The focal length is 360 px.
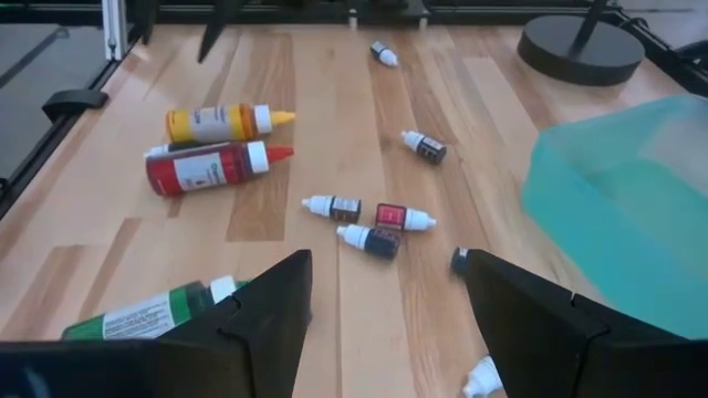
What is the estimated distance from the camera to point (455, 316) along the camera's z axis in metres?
0.248

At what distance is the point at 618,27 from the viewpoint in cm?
54.1

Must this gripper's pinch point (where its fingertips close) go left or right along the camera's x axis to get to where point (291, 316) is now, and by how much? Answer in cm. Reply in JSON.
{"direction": "left", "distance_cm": 2.5}

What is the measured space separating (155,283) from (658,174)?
45.7cm

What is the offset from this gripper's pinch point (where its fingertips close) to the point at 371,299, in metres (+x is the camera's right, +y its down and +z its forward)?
(0.001, 0.051, 0.146)

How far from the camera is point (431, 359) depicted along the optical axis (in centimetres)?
22.8

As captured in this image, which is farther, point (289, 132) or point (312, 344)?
point (289, 132)

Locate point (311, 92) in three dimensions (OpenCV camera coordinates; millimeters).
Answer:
(-52, -130, 429)

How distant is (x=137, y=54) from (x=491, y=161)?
472 mm

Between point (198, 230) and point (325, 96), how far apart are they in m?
0.217

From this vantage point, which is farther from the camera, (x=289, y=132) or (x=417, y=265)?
(x=289, y=132)

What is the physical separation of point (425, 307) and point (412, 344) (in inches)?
1.11

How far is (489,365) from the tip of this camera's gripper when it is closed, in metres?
0.149

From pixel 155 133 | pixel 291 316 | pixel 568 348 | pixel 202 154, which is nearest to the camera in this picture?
pixel 568 348

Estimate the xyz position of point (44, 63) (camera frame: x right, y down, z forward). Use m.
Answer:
(-0.398, -0.177, 0.456)

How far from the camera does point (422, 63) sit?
0.480m

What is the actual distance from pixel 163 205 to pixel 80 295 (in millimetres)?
90

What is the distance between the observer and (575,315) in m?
0.064

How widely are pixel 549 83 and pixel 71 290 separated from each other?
0.538 m

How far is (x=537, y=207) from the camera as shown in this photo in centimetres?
29.9

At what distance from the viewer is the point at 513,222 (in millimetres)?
305

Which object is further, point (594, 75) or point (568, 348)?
point (594, 75)

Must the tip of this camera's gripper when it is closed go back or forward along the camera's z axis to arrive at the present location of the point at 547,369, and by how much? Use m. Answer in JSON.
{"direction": "back", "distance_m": 0.041}

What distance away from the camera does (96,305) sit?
24.6cm

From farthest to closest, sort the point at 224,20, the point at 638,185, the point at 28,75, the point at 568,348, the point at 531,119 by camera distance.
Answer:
1. the point at 28,75
2. the point at 531,119
3. the point at 638,185
4. the point at 224,20
5. the point at 568,348

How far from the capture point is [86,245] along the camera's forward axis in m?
0.277

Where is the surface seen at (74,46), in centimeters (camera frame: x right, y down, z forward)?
(-38.4, -21.2, 48.7)
